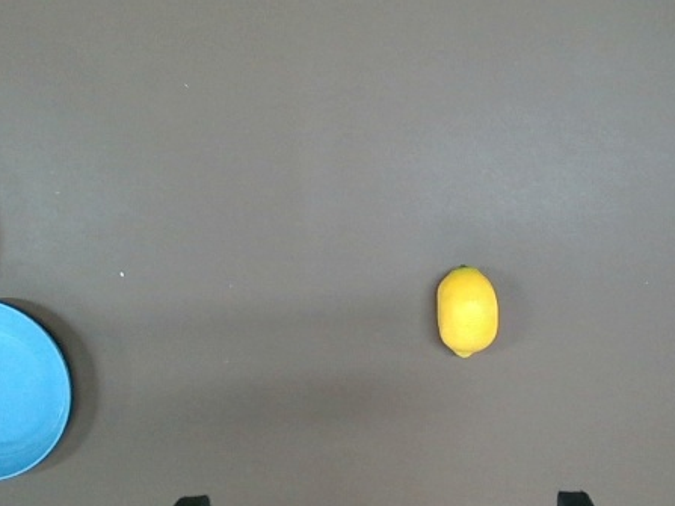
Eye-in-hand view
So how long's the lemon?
8.7 centimetres end to end.

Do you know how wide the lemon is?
It measures about 5.9 centimetres.

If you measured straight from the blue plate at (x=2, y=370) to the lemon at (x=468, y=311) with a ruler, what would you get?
Just about 50.7 centimetres.

